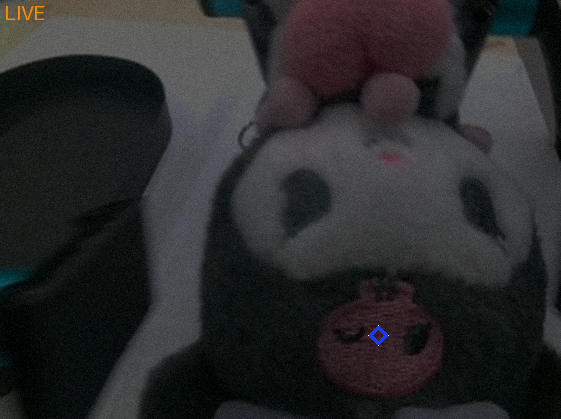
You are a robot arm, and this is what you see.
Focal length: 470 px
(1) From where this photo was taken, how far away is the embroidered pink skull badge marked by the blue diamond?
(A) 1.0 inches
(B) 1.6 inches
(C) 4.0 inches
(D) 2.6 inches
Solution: D
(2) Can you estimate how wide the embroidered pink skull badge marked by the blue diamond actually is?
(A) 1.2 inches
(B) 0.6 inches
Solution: B
